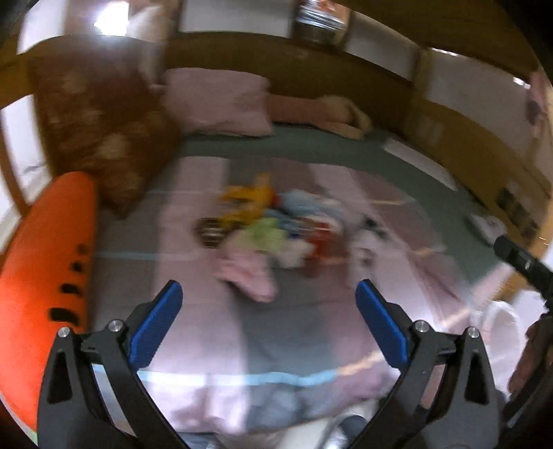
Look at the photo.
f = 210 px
(1) Give the depth of pixel (290,269) relative to the camera.
Solution: Roughly 14.1 inches.
(2) Give the depth of pixel (383,96) relative to the camera.
Solution: Roughly 50.2 inches.
(3) Give the depth of pixel (123,166) relative to the camera.
Solution: Roughly 14.7 inches.
(4) Give the depth of pixel (195,81) relative to the camera.
Solution: Roughly 29.4 inches.
